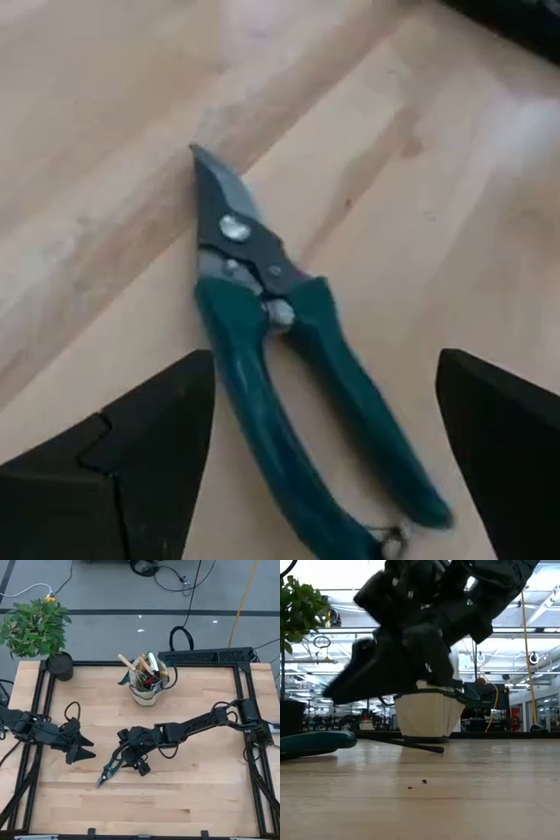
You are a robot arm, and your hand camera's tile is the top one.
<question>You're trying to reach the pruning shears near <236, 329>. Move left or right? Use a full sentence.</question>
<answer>The lateral correction needed for the pruning shears near <236, 329> is to the left.</answer>
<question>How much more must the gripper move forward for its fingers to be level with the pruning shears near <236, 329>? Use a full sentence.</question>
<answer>For the fingertips to be even with the pruning shears near <236, 329>, the arm must advance 4.8 cm.</answer>
